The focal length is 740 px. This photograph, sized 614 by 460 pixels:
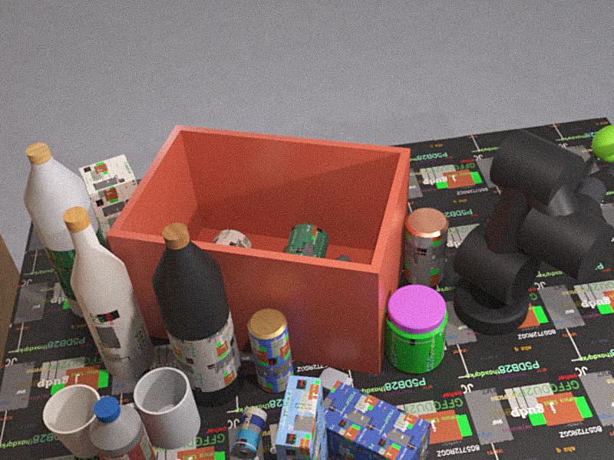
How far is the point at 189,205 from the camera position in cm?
127.0

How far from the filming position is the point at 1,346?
4.746 feet

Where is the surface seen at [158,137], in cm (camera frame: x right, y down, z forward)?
(-57.9, -36.0, 290.3)

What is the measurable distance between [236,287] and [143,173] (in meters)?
1.808

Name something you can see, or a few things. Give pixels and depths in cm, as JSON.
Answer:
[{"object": "plug", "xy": [332, 377], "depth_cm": 108.3}, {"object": "box", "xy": [371, 428], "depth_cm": 94.6}, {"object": "bottle", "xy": [107, 300], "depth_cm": 100.3}, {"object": "battery", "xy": [249, 432], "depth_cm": 100.2}]

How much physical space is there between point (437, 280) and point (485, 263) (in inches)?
5.71

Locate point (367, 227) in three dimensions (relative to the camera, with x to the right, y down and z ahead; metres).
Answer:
(0.100, -0.004, 1.240)

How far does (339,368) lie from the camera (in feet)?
3.632

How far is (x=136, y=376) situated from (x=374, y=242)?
0.444 meters

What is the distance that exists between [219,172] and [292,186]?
0.127 metres

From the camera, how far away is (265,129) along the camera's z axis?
289.2 centimetres

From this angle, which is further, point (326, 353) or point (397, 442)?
point (326, 353)

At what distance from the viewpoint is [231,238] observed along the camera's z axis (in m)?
1.196

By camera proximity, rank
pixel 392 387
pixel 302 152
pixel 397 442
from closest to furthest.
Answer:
pixel 397 442 → pixel 392 387 → pixel 302 152

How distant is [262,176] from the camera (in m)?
1.220

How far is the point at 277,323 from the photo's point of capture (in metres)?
1.004

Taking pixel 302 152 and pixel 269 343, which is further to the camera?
pixel 302 152

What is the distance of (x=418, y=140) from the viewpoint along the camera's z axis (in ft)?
9.115
